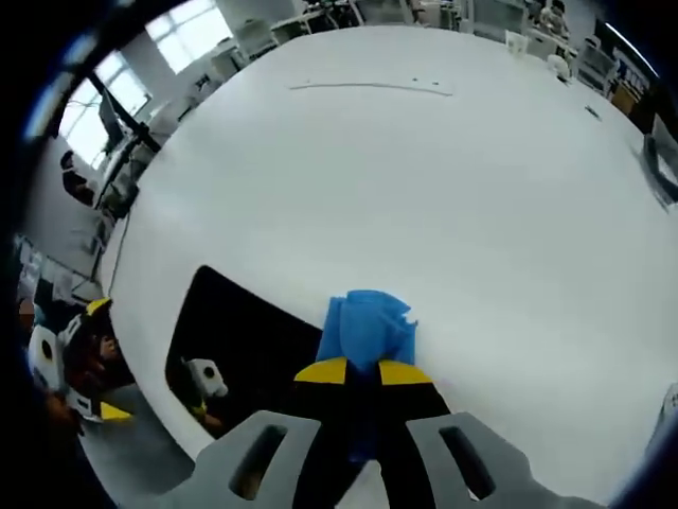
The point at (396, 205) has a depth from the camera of 18.7cm.
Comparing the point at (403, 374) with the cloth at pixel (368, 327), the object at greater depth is the cloth at pixel (368, 327).
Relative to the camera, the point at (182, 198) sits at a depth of 26.9cm.
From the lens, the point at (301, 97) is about 29.8cm away.
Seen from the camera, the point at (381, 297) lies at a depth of 12.3cm.
